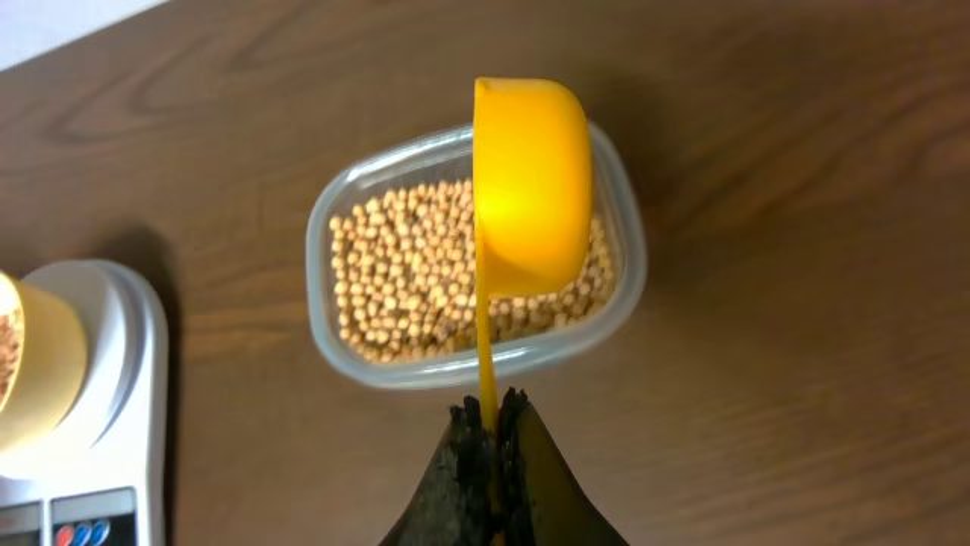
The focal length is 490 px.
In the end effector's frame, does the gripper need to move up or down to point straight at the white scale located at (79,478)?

down

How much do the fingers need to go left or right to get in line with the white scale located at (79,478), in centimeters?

25.5 centimeters to the left

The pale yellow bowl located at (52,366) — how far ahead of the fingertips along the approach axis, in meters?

0.159 meters

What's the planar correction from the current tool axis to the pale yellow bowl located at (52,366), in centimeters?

24.8 centimeters to the left / 9.6 centimeters down

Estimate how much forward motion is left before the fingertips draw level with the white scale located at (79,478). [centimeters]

15.3 centimeters

